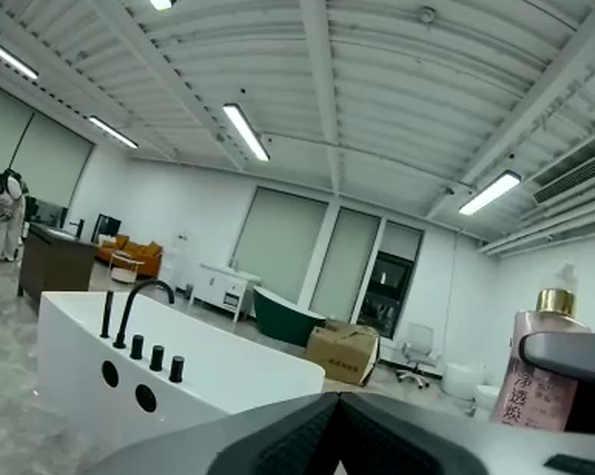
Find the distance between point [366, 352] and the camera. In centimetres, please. 228.5 cm.
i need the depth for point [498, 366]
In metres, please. 2.401 m.
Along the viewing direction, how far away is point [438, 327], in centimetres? 341.5 cm.
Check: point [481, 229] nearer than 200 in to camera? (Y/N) Y.
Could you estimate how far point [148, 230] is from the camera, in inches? 200.3 in.
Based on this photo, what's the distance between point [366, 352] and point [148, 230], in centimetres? 524.0 cm.
